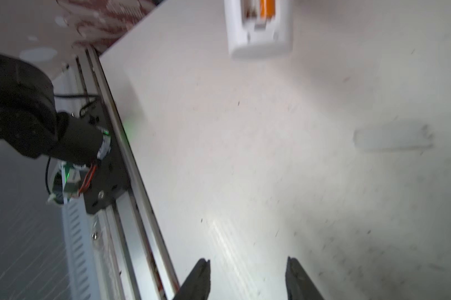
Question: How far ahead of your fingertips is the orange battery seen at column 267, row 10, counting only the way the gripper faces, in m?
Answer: 0.094

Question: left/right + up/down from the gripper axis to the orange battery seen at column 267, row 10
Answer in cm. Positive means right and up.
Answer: (1.6, 11.5)

